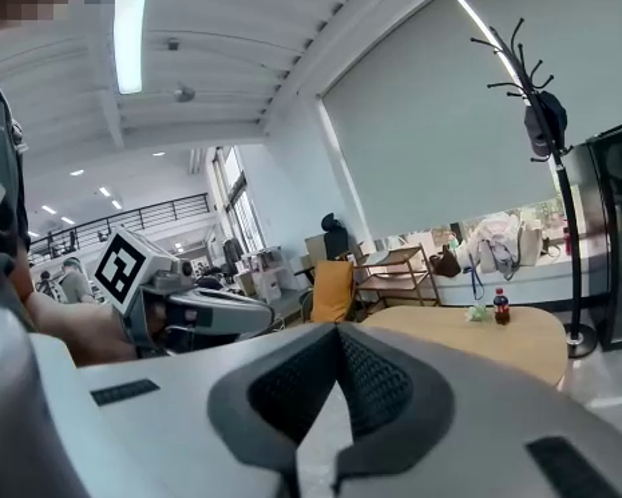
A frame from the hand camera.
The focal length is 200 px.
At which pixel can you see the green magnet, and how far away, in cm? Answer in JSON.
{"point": null, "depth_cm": null}
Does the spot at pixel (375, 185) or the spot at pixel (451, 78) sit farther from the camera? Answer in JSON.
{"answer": "spot at pixel (375, 185)"}
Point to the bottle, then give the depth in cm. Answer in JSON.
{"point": [500, 311], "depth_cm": 59}
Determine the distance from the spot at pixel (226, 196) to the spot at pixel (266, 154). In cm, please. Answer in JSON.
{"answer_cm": 336}
